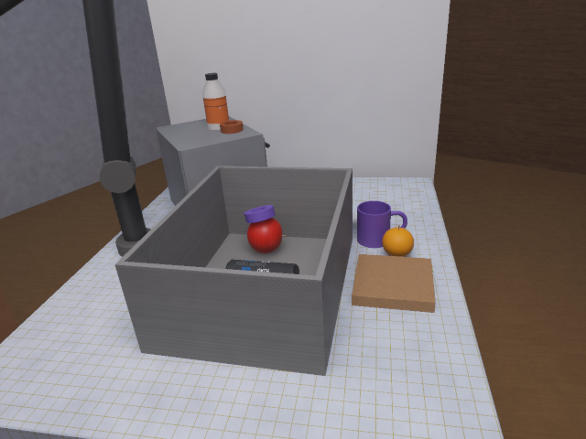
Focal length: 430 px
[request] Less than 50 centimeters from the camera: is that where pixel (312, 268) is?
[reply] nope
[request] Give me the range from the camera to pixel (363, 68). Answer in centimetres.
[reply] around 118.9 centimeters
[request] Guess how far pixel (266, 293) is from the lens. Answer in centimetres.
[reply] around 58.6 centimeters
